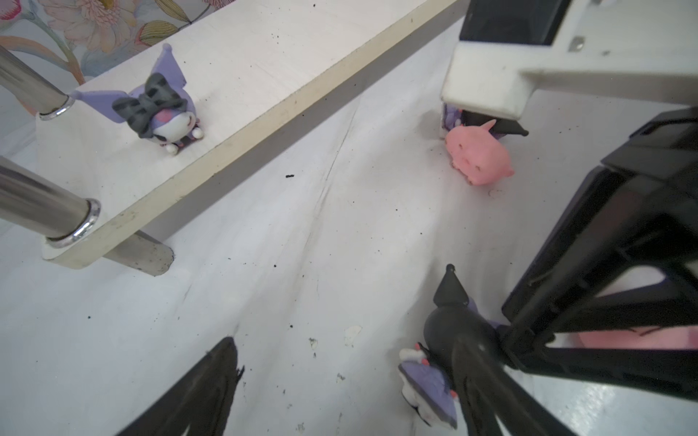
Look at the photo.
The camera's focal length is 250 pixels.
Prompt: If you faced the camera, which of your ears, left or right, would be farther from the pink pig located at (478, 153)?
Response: Right

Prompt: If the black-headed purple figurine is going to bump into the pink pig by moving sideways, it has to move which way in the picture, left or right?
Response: Right

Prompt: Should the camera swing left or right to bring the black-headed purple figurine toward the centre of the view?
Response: Left

